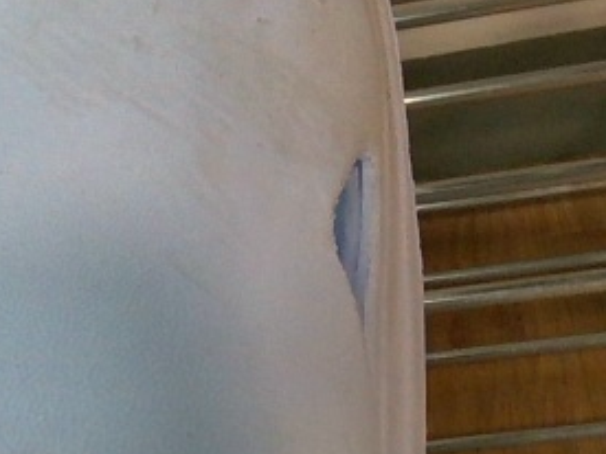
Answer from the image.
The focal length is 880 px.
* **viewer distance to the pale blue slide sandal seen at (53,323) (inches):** 2.9
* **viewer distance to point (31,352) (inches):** 2.9
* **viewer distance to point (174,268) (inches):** 3.2
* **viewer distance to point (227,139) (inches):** 3.7
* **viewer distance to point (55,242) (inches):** 3.2
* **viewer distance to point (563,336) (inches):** 22.2
